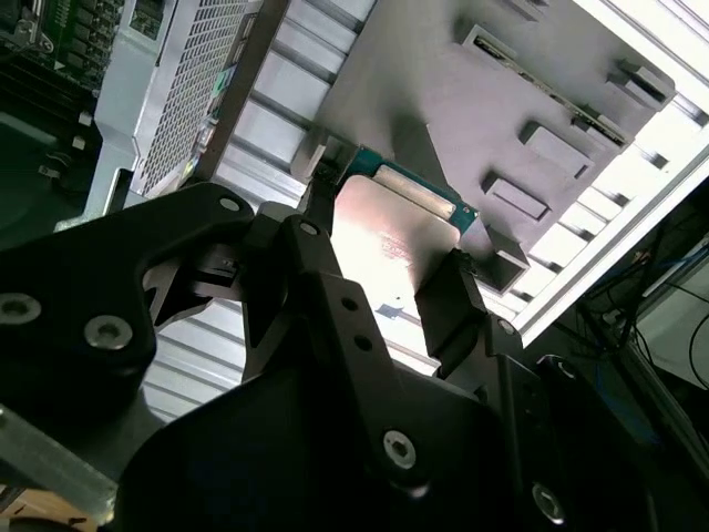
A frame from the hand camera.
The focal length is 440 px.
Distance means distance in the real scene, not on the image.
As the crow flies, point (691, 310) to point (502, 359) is 153.2 centimetres.
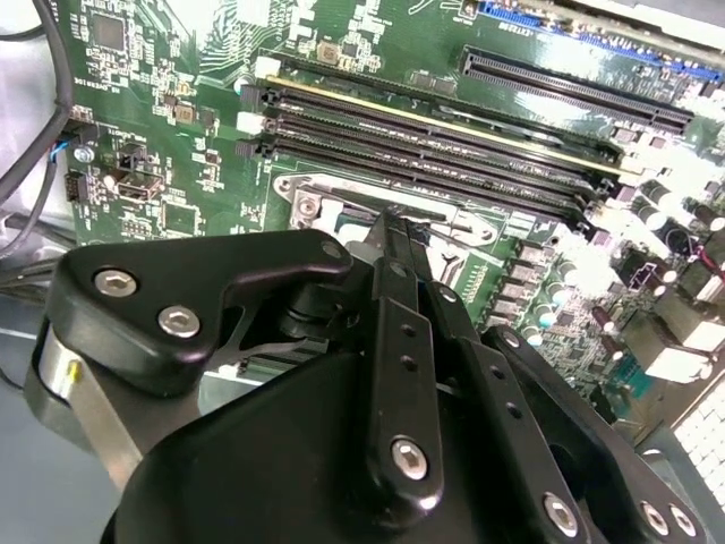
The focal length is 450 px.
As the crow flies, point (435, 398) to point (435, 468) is 1.5 centimetres.
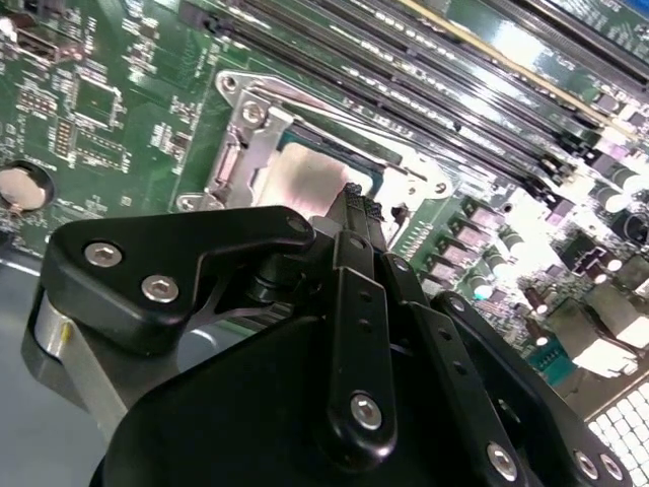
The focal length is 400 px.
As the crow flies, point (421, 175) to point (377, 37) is 5.5 centimetres.
